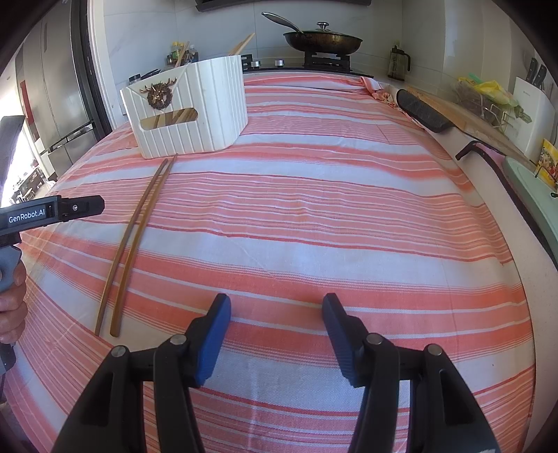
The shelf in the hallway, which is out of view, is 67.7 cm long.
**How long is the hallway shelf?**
67.7 cm

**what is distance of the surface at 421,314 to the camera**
Estimated at 109 mm.

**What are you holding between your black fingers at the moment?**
You aren't holding anything between your fingers.

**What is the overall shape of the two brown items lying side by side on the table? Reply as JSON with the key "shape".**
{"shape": "long thin rod"}

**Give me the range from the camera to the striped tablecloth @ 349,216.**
That's 168 mm.

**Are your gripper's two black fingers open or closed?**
Open

